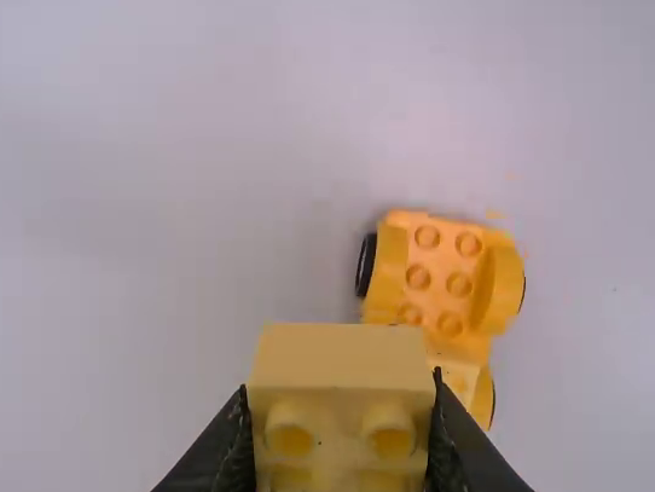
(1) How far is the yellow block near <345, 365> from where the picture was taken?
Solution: 0.087 m
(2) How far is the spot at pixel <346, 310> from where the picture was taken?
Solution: 0.204 m
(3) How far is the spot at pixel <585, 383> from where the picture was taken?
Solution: 0.209 m
